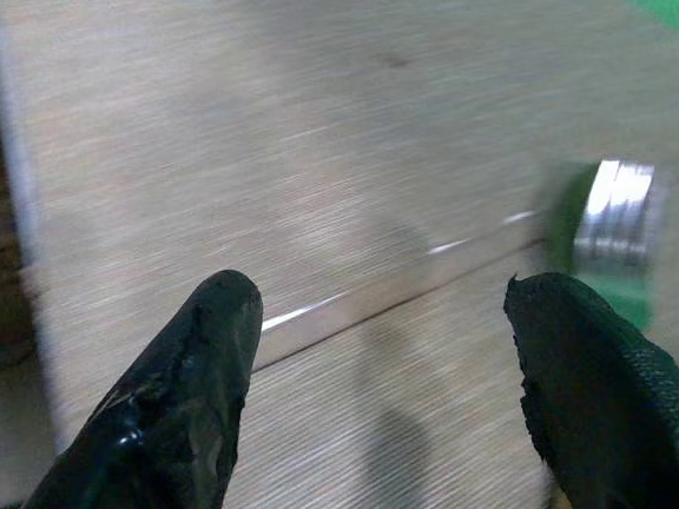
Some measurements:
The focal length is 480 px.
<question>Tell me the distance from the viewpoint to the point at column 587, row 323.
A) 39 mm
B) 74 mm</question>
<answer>B) 74 mm</answer>
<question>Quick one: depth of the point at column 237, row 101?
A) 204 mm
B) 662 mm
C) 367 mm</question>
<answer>A) 204 mm</answer>
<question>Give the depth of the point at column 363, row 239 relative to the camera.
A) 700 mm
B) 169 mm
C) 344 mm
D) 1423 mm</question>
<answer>B) 169 mm</answer>
